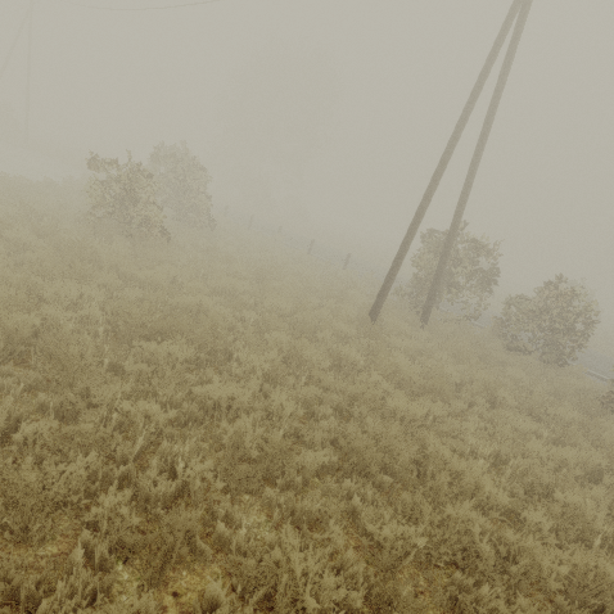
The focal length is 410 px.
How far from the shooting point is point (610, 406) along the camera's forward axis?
428 inches

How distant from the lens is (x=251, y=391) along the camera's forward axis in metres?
5.52

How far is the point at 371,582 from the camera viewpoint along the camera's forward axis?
3.60 m

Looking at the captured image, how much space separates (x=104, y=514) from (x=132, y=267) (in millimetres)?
6832

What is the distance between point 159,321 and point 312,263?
1367 centimetres

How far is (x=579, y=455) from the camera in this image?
7204 mm

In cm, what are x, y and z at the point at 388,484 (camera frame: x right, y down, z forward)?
(101, 223, 512)

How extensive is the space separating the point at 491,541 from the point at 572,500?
1696mm

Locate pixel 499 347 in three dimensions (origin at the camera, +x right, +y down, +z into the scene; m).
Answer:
(6.27, 1.36, 13.86)

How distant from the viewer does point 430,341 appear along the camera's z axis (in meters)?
12.9

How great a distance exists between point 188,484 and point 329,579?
66.4 inches

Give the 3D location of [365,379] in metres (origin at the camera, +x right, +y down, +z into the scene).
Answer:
(1.08, 1.38, 7.77)

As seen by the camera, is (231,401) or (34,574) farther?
(231,401)

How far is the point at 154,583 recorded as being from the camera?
299 centimetres

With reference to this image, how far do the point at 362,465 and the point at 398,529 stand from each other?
1.41m

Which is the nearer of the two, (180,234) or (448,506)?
(448,506)

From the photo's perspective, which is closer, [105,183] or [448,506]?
[448,506]

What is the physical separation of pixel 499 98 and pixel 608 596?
1195 centimetres

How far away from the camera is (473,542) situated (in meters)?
4.70

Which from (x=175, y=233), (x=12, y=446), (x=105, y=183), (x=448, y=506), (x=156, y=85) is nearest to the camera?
(x=12, y=446)

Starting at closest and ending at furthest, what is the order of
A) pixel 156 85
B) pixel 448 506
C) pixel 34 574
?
pixel 34 574
pixel 448 506
pixel 156 85
